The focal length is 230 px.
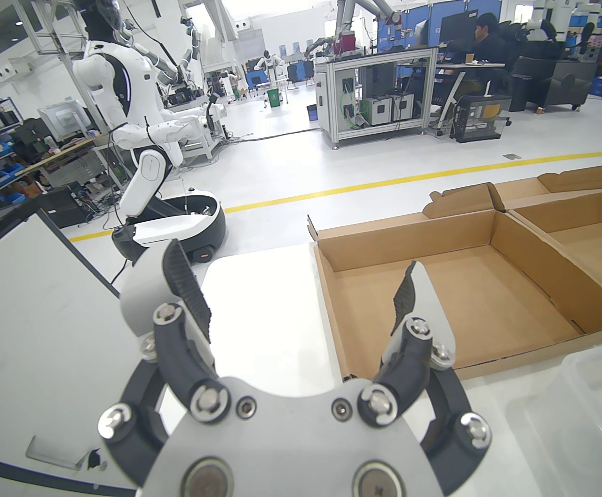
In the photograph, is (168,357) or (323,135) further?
(323,135)

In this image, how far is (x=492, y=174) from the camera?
5.992 feet

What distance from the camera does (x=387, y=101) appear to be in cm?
255.6

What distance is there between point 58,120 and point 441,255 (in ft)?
13.345

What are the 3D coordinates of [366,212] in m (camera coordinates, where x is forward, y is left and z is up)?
(1.725, -0.573, 0.298)

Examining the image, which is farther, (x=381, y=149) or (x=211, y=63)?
(x=211, y=63)

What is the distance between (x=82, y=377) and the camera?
0.401 meters

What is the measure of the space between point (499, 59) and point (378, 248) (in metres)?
3.583

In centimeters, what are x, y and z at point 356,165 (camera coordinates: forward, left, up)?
(234.5, -67.9, 90.0)

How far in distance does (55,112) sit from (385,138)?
4.041 m

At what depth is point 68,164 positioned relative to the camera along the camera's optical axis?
2.643 meters

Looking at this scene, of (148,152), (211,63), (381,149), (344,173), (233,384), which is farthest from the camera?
(211,63)

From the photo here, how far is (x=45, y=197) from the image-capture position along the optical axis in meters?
2.310

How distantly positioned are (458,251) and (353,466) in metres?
0.444

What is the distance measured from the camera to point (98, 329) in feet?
1.522

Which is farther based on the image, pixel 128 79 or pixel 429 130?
pixel 429 130

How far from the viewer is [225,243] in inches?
68.53

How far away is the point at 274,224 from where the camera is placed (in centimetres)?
180.7

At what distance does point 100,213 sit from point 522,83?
17.451 ft

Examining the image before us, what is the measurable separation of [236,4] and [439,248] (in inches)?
272.86

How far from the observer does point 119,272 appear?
1.707 metres

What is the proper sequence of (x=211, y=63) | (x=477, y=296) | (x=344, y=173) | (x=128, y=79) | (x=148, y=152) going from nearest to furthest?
(x=477, y=296) < (x=128, y=79) < (x=148, y=152) < (x=344, y=173) < (x=211, y=63)

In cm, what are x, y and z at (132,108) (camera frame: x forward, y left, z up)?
(103.7, 77.5, 69.4)
